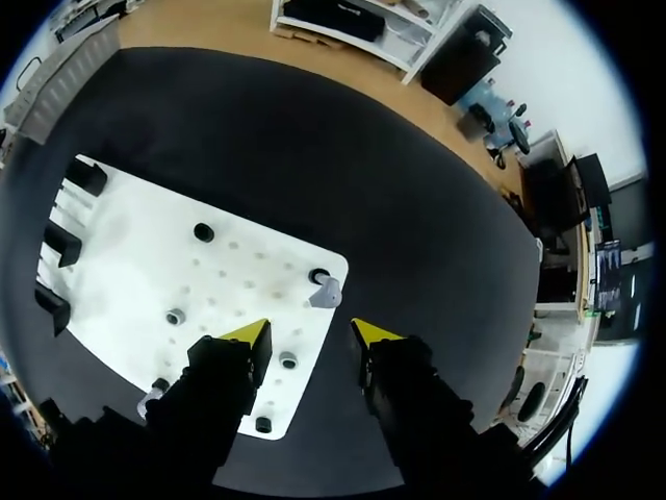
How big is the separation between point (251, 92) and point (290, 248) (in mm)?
153

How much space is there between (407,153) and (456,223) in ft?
0.28

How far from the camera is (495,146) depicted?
137.7 cm

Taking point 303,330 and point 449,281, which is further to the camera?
point 449,281

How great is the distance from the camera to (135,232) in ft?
0.39

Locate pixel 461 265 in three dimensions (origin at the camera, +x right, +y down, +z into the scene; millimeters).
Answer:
(145, 22, 189)

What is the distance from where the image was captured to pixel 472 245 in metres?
0.20

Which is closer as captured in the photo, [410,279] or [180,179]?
[180,179]

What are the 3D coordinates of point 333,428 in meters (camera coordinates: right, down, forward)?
(0.013, 0.157, 0.137)

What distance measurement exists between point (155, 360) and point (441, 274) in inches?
9.83

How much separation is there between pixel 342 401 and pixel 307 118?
0.791 feet

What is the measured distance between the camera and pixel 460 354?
0.18 metres

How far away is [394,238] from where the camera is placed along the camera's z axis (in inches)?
6.82

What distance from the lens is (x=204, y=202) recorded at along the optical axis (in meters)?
0.14

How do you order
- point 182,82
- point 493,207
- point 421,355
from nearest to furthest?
point 421,355 → point 182,82 → point 493,207

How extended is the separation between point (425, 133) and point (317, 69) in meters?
1.37

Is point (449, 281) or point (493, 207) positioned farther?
point (493, 207)

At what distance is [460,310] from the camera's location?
182 mm

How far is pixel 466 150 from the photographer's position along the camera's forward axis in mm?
1307

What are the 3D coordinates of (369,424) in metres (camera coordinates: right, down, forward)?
(0.046, 0.163, 0.144)

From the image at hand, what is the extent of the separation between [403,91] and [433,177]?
5.146 feet

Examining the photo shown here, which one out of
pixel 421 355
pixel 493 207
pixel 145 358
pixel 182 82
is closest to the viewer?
pixel 421 355

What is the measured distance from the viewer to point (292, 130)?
16.7 cm
